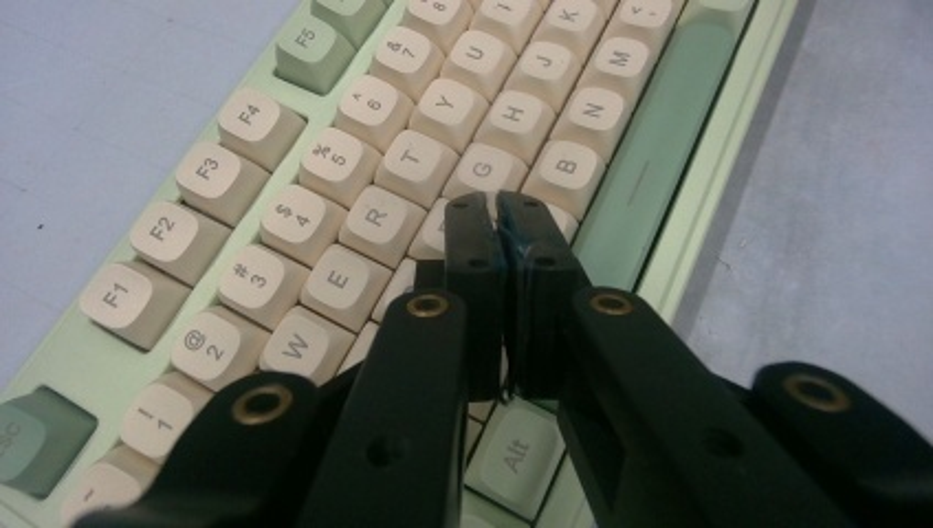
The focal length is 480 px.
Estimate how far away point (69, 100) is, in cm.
19.4
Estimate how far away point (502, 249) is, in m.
0.10
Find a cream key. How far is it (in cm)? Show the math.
Location: (412, 166)
Edge pixels: (402, 193), (430, 138)
Size in the image = √((430 − 402)² + (193 − 138)²) = 62 px
Real size ≈ 1.7 cm
Distance = focal length × real size ÷ size in the image = 480 × 1.7 ÷ 62 = 13.2 cm
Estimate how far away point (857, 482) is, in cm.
5.0
